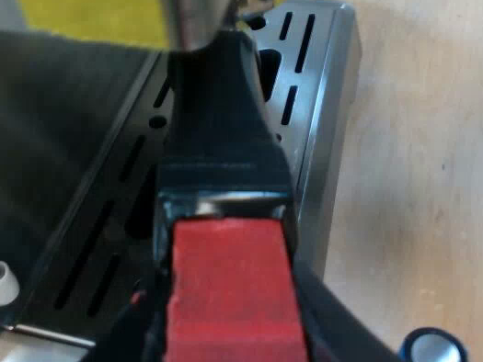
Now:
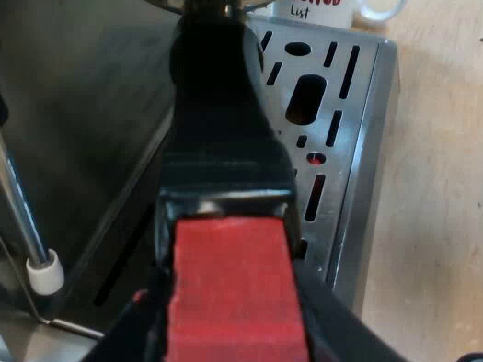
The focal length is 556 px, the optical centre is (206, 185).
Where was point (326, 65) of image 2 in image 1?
[281, 38]
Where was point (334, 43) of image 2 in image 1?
[289, 13]
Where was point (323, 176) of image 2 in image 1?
hidden
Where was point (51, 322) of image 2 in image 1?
[14, 327]
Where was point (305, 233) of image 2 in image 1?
hidden
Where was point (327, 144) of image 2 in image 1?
[283, 123]
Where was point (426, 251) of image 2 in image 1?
[390, 218]
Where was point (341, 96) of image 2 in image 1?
[297, 70]
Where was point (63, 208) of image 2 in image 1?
[11, 218]
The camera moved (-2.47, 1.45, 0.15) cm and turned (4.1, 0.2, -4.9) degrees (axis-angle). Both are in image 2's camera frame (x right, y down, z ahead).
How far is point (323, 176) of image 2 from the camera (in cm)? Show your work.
Match in image 1: hidden, so can't triangulate
Estimated depth ≈ 30.9 cm
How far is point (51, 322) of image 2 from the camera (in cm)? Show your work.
Match in image 1: (14, 327)
Lens distortion: small
Corrected for the turn = (14, 327) rotated by (-4.1, -0.2, 4.9) degrees = (-5, 353)
Parallax in x = -5 − 51 = -56 px
Pixels from centre = -5 − 206 = -211 px
Depth = (focal length × move right − pixels from centre × move ahead) ÷ parallax = (556 × (-2.47) − (-211) × 0.15) ÷ (-56) = (-1373.32 − (-31.65)) ÷ (-56) = -1341.67 ÷ (-56) = 24.0 cm
